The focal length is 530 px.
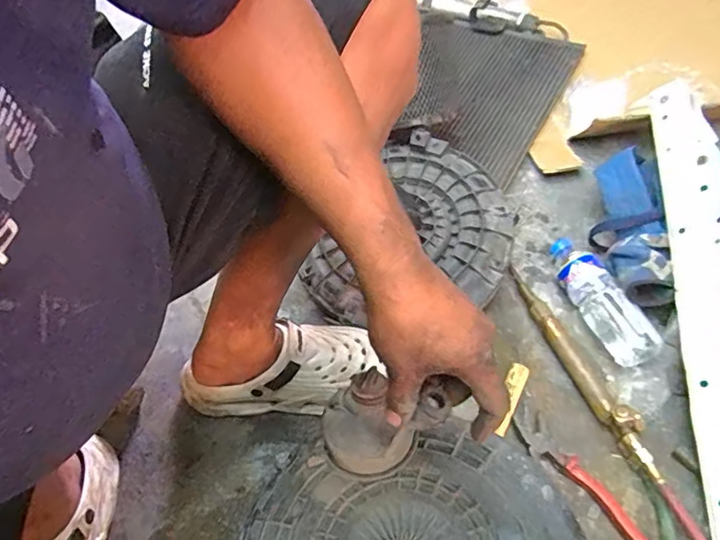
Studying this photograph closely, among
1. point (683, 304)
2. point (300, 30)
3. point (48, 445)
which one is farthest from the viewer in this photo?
point (683, 304)

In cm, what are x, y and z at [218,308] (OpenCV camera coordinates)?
(-17.1, 4.8, 62.5)

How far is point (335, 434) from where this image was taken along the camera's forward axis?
19.54 inches

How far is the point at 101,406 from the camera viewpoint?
33.5cm

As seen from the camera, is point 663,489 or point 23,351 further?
point 663,489

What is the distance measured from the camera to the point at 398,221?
36.6 centimetres

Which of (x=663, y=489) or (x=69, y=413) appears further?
(x=663, y=489)

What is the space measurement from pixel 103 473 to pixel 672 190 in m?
0.88

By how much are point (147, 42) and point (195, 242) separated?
6.56 inches

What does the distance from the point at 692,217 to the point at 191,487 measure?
77.6 cm

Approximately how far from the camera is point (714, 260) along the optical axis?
74.2cm

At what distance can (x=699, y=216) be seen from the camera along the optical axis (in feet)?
2.50

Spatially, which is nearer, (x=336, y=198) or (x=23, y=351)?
(x=23, y=351)

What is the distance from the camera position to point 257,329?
0.62m

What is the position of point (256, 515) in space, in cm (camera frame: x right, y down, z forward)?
(-9.8, 23.2, 47.4)

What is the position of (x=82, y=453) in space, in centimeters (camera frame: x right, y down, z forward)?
(-34.2, 22.5, 61.7)

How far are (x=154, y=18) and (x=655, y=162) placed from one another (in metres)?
0.79

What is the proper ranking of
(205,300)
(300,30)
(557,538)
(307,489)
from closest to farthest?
(300,30), (557,538), (307,489), (205,300)

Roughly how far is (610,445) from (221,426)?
0.51m

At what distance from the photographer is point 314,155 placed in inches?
14.03

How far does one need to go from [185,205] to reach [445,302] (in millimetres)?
240

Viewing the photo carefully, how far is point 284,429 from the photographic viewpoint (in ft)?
2.25

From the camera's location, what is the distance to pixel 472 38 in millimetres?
1180
